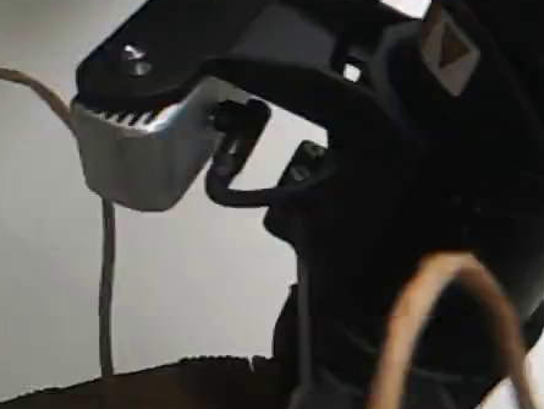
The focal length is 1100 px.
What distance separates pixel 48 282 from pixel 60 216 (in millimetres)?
35

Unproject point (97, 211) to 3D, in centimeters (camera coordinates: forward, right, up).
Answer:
(54.0, -8.4, -0.3)

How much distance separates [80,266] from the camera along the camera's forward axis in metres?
0.526

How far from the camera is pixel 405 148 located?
267 millimetres

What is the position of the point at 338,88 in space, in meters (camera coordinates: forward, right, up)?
(0.273, 0.016, 0.029)

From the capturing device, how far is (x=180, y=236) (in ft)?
1.738

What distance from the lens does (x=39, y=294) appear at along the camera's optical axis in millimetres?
520

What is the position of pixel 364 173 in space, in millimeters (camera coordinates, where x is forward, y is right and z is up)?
(277, 24, 8)

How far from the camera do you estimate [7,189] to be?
1.794ft

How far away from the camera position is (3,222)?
539mm

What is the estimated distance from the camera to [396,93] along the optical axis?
272mm

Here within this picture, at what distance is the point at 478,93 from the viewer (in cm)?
25.1

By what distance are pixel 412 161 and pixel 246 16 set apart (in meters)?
0.061

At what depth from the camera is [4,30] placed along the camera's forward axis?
1.942 ft

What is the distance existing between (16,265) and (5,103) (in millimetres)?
92

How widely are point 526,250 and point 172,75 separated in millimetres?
98
